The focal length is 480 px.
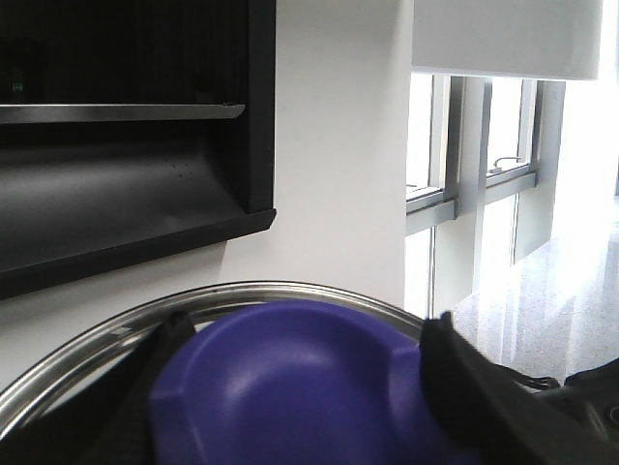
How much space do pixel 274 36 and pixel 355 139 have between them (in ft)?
0.875

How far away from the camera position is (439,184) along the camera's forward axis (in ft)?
5.440

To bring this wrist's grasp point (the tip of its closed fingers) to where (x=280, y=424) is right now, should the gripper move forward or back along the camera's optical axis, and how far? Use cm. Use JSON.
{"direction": "back", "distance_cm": 1.9}

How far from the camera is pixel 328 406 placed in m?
0.101

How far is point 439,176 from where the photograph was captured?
1.652m

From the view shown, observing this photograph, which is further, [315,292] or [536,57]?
[536,57]

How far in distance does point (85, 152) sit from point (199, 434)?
0.350 m

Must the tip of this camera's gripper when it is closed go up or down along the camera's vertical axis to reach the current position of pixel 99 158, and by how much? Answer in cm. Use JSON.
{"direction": "up", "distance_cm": 7.8}

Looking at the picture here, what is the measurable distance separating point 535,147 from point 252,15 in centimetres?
219.0

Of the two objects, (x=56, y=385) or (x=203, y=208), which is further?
(x=203, y=208)

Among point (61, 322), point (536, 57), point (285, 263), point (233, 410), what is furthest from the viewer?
point (536, 57)

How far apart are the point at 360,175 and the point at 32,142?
44.2cm

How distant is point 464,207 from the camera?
168.2 centimetres

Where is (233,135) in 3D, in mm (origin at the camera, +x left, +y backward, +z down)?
(72, -450, -73)

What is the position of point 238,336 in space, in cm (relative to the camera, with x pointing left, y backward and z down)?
(1.6, -10.5, 2.7)

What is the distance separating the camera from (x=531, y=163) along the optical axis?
7.461ft

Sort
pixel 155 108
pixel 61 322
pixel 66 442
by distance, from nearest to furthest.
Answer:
pixel 66 442, pixel 155 108, pixel 61 322

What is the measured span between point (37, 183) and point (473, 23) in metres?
1.081

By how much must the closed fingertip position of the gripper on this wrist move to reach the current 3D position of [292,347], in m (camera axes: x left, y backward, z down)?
(0.004, 0.009, -0.003)

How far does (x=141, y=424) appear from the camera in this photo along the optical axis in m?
0.079

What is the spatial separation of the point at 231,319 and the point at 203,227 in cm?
32.5

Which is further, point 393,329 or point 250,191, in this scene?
point 250,191

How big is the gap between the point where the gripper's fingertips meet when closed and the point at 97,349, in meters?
0.086

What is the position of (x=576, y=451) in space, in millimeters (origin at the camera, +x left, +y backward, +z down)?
(-36, -64, 32)

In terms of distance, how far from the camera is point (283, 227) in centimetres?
59.6

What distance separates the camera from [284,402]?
0.100 metres

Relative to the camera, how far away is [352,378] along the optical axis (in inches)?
4.13
